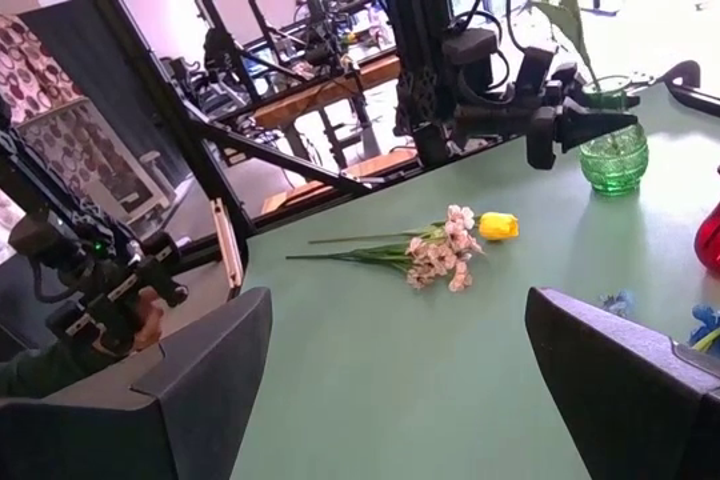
<question>If you ran np.fliplr on the photo, which side would the yellow bud appear on, right or left?</question>
<answer>Left</answer>
<question>After a vertical flip (top swapped with bottom), which half of the image would the yellow bud be in, left or right?</question>
<answer>Right</answer>
